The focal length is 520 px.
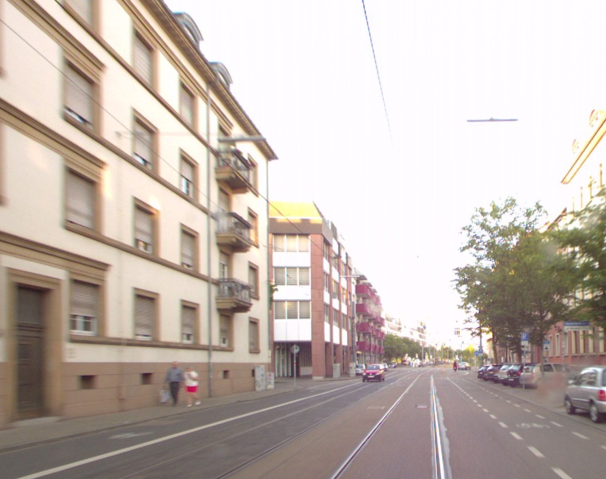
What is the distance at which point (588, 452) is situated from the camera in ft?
23.9

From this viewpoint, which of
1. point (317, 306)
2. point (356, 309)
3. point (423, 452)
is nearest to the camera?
point (423, 452)

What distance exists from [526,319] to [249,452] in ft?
65.5

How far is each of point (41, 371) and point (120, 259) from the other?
4.95 m

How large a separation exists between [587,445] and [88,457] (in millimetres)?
8993

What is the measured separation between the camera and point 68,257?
17.1 meters

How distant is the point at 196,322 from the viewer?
24.9 meters

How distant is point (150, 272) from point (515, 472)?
17567mm

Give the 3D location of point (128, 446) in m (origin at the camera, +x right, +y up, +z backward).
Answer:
(-3.44, -4.14, -10.97)

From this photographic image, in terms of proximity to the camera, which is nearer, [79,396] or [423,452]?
[423,452]

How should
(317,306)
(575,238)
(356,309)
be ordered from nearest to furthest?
(575,238), (317,306), (356,309)

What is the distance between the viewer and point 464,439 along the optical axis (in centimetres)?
920

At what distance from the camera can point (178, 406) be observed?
20894 mm

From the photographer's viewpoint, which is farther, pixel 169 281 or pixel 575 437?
pixel 169 281

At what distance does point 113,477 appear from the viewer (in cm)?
766

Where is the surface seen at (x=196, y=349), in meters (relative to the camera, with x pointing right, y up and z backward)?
(-4.56, -4.93, -24.48)

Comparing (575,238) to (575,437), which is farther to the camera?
(575,238)

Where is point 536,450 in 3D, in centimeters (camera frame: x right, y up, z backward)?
(392, -343, -775)

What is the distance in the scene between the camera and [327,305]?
57.9 m

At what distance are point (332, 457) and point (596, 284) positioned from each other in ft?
37.5

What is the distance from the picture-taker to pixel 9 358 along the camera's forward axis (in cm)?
1455

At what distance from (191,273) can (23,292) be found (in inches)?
365

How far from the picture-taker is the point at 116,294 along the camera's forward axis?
760 inches
